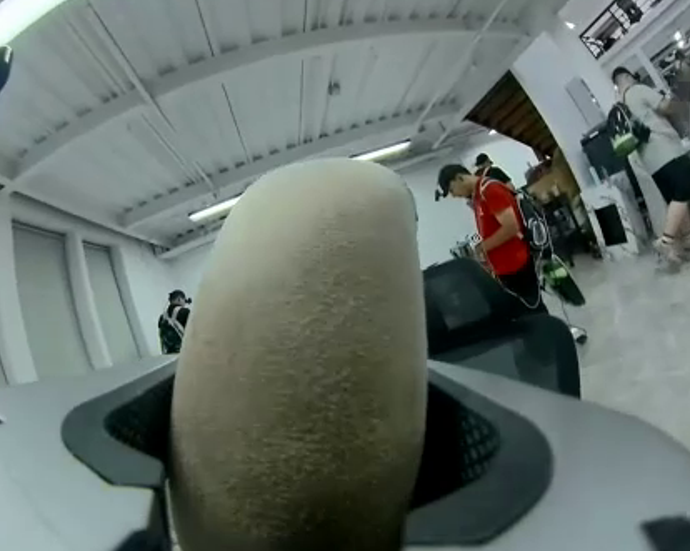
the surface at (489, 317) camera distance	50.2 centimetres
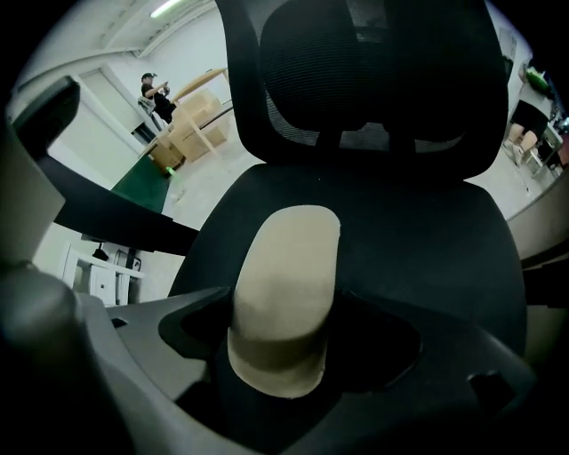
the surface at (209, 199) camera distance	100.6 centimetres
